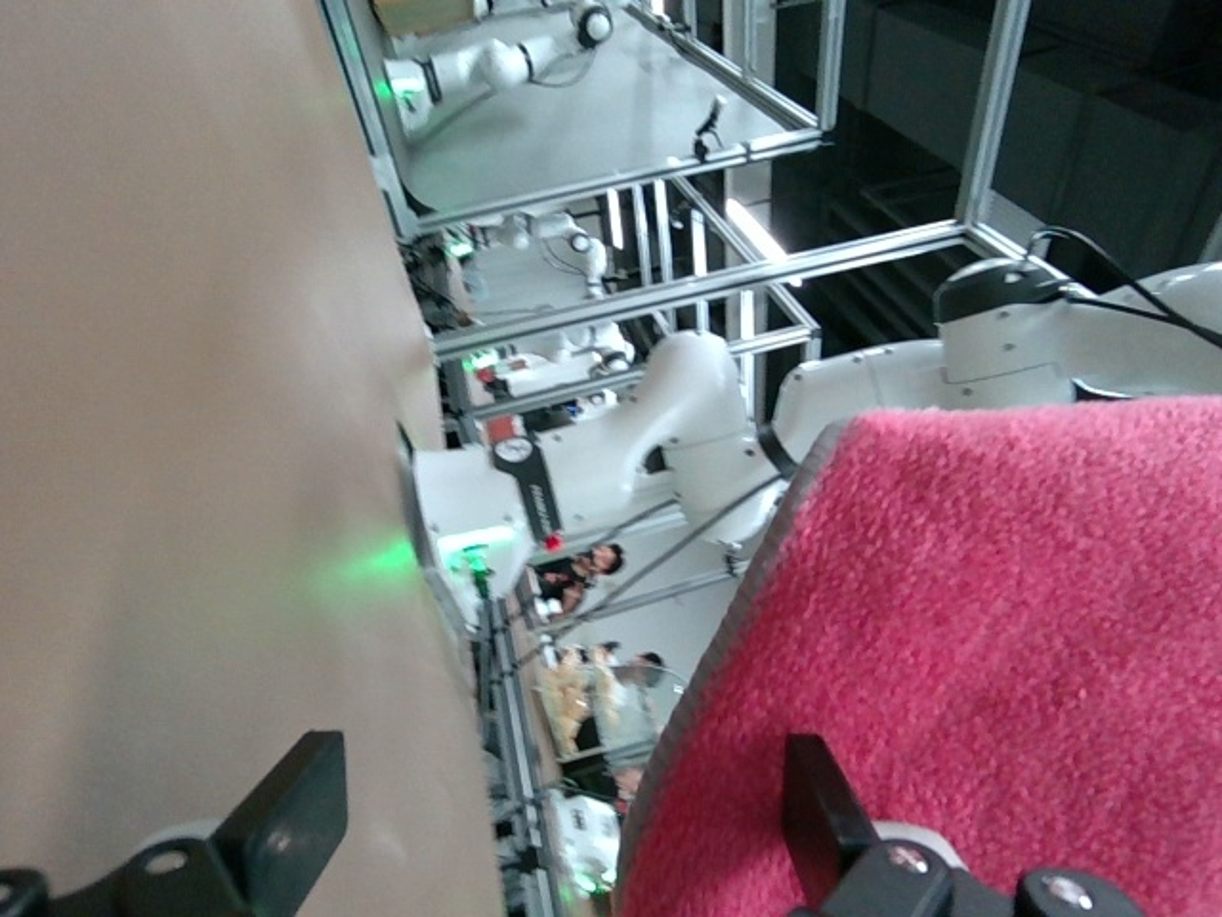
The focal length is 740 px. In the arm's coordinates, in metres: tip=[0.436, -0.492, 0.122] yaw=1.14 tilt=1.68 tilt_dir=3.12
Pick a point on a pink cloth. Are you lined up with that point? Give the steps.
Pink cloth: at (986, 610)
Where the gripper would land if lowered straight down: left of the picture
Offset right in the picture ≈ 0.000 m
Offset up in the picture ≈ -0.025 m
Picture right, in the arm's axes = (cos(yaw), sin(yaw)) = (cos(1.14), sin(1.14)) = (0.418, 0.909)
Picture up, in the arm's axes = (-sin(yaw), cos(yaw)) = (-0.909, 0.418)
Move = offset right × picture right + offset up × picture up = 0.000 × (0.418, 0.909) + (-0.025) × (-0.909, 0.418) = (0.023, -0.010) m
Goal = tip + move = (0.436, -0.492) + (0.023, -0.010) = (0.459, -0.502) m
Distance to move = √(0.023² + (-0.010)²) = 0.025 m
Lined up (within 0.02 m)? 0.025 ≥ 0.02, so no
